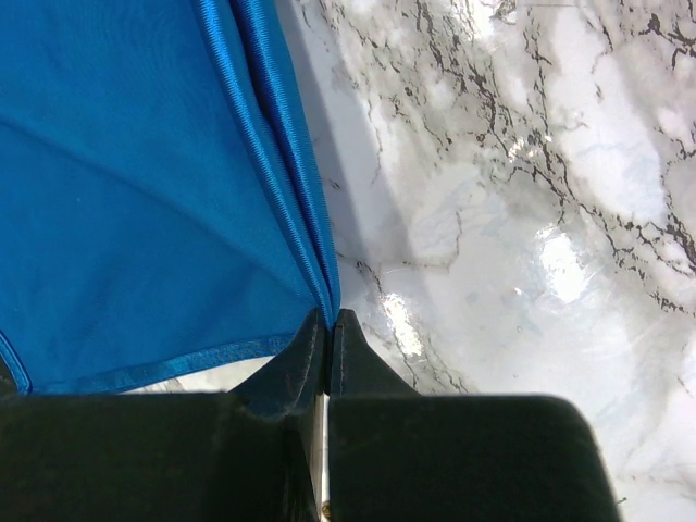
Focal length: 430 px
**Let me know the depth of the bright royal-blue cloth napkin at (131, 196).
A. 0.183 metres
B. 0.123 metres
C. 0.082 metres**
A.

**What's the depth to the point at (482, 160)?
A. 0.254 metres
B. 0.149 metres**
B.

**The point at (414, 36) is how far from the camera?
A. 0.064 metres
B. 0.141 metres**
B.

**distance camera the point at (458, 347)
A. 0.102 metres
B. 0.175 metres**
B.

**If you stretched a string from the bright royal-blue cloth napkin at (131, 196) straight to the point at (668, 132), how long would it be?
A. 0.202 metres
B. 0.058 metres
C. 0.376 metres
D. 0.108 metres**
A.

